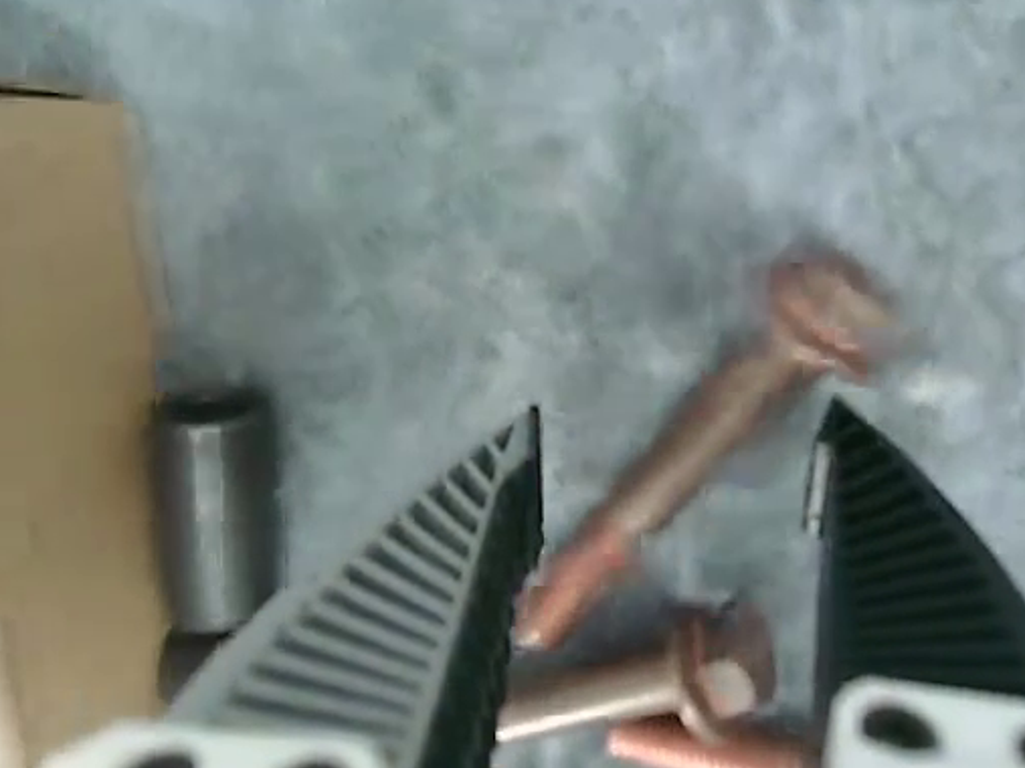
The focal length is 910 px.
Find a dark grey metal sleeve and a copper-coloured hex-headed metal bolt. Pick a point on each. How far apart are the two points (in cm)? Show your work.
Dark grey metal sleeve: at (217, 469), depth: about 13.8 cm
Copper-coloured hex-headed metal bolt: at (831, 326), depth: about 11.9 cm
Offset in the image plane: about 9.2 cm
Depth offset = 13.8 - 11.9 = 1.9 cm
Straight-line distance = sqrt(offset in the image plane^2 + depth offset^2) = sqrt(9.2^2 + 1.9^2) = 9.4 cm
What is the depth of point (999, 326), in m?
0.115
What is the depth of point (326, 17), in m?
0.128
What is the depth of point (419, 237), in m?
0.133
